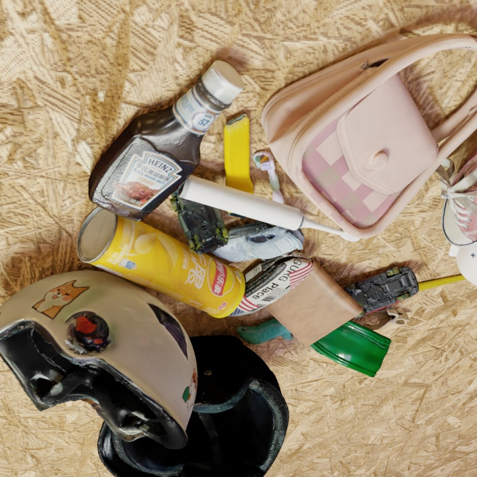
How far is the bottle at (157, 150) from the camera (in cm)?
59.8
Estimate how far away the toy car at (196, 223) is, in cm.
70.1
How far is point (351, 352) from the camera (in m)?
0.915
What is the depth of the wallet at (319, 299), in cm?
87.4
